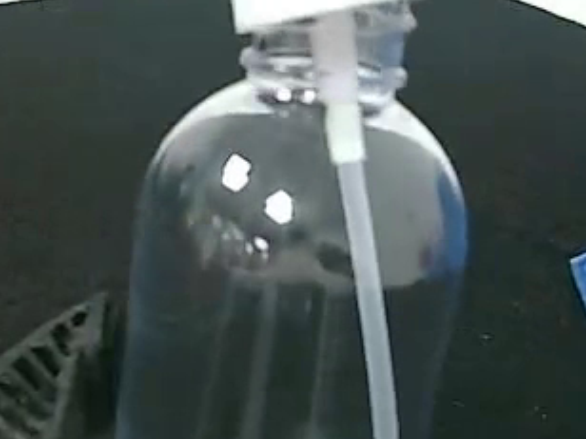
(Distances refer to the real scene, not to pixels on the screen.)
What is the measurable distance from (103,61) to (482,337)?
166 millimetres

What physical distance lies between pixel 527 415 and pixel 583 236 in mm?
77

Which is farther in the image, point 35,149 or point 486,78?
point 486,78

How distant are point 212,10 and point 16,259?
0.167 meters

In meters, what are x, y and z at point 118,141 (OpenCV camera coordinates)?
(-0.053, -0.024, 0.259)

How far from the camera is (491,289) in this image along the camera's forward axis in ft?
0.743

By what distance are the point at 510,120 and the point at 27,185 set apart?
0.541 feet

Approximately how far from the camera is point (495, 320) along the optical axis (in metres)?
0.216

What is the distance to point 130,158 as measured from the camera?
253 mm

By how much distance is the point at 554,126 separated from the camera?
303 mm

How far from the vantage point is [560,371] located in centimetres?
20.5

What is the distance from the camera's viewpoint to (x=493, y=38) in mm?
358

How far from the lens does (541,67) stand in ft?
1.113

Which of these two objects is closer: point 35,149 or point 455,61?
point 35,149

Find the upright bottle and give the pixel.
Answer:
(278, 369)

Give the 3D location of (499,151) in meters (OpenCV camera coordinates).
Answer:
(0.066, -0.022, 0.286)

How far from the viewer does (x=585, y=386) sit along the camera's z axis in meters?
0.202
